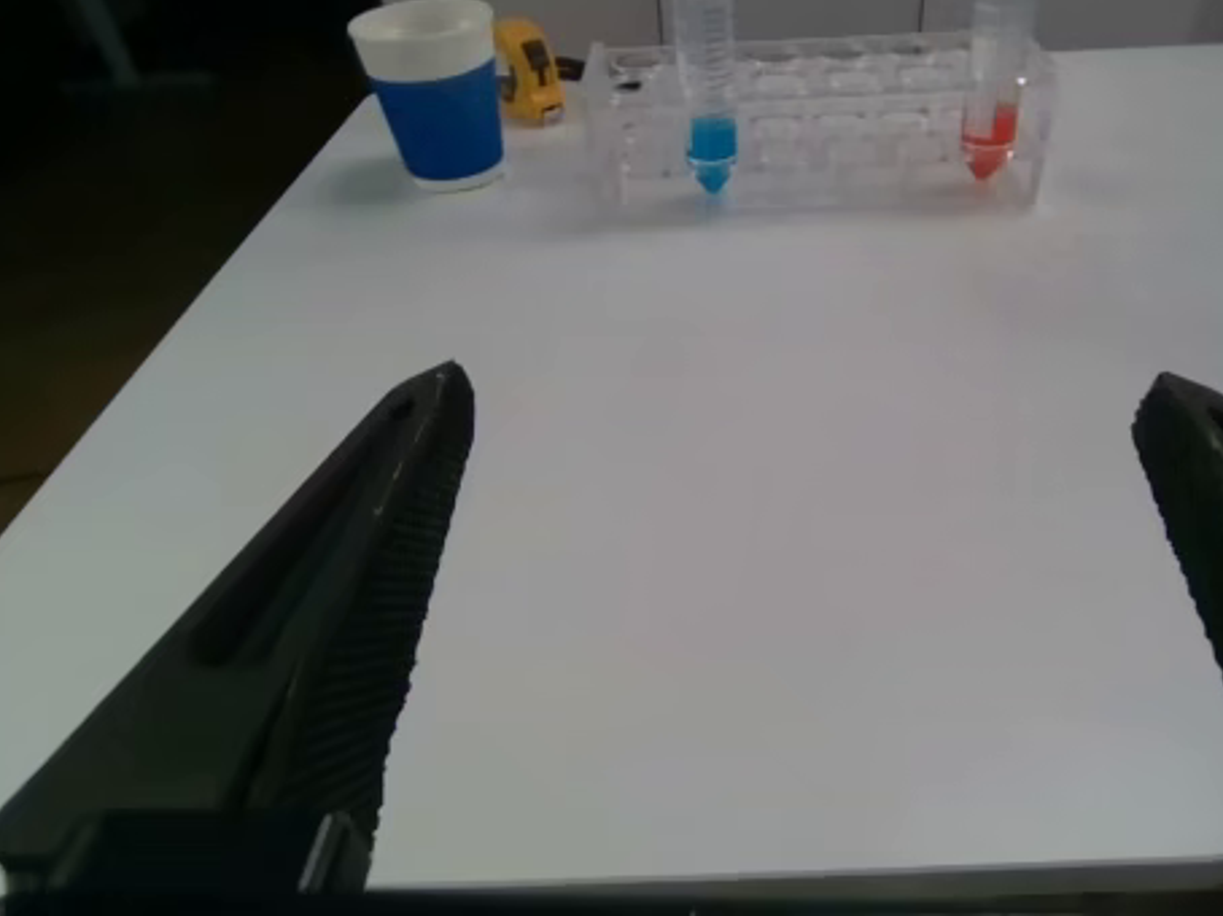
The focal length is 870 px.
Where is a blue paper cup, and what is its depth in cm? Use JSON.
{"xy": [424, 39], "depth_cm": 45.0}
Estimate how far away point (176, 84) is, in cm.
280.4
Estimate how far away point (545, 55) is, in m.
0.573
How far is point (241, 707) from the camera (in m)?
0.069
